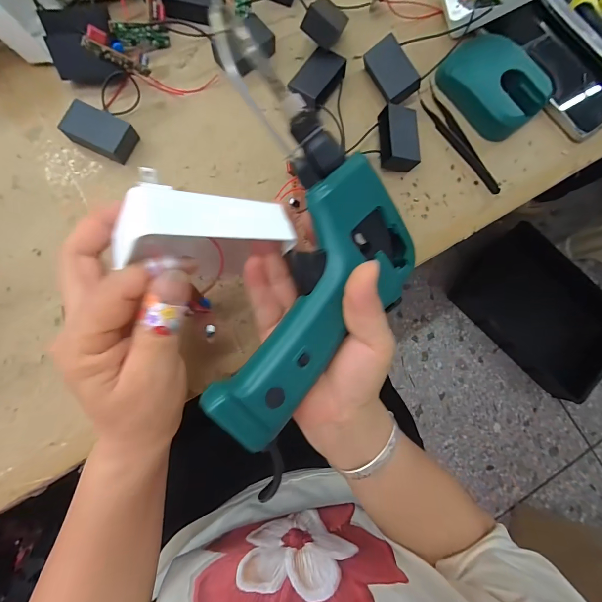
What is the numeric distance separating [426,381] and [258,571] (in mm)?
933

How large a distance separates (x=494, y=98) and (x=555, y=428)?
1.187 m

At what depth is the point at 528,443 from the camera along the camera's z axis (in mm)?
1039

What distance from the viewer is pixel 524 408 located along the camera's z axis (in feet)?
3.454

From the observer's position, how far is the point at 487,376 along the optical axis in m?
1.061

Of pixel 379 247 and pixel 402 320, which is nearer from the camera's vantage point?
pixel 379 247

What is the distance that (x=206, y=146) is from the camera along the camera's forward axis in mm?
269

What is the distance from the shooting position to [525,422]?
104.5cm

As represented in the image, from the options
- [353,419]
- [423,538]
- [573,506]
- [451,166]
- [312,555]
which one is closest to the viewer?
[353,419]

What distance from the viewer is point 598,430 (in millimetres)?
1068

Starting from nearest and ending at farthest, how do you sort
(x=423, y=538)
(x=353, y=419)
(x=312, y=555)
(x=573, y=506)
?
1. (x=353, y=419)
2. (x=312, y=555)
3. (x=423, y=538)
4. (x=573, y=506)

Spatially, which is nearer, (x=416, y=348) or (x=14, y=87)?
(x=14, y=87)

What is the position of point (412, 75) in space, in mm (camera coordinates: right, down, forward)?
(94, -190, 266)

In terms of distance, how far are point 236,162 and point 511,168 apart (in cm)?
25.0

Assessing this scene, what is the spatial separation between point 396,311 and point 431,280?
18.9 centimetres

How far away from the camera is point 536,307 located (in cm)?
103.3

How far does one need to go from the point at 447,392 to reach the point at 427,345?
6.46 inches

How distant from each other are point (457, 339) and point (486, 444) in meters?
0.348

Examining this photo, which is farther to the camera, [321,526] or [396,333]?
[396,333]

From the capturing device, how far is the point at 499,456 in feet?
3.367

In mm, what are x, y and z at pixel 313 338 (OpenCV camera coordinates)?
(7, 21, 181)

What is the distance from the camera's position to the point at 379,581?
0.704ft

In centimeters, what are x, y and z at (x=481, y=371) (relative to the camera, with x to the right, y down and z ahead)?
(60.6, 23.8, 106.0)
